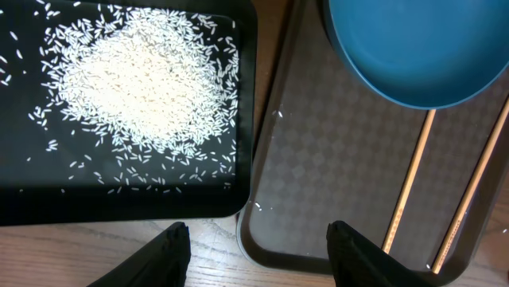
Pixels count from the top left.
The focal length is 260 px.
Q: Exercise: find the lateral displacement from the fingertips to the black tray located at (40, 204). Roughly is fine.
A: It comes to 19 centimetres left.
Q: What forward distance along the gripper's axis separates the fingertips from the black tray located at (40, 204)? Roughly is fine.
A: Roughly 11 centimetres ahead of the tips.
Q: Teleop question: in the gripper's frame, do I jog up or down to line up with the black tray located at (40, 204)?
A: You'd move down.
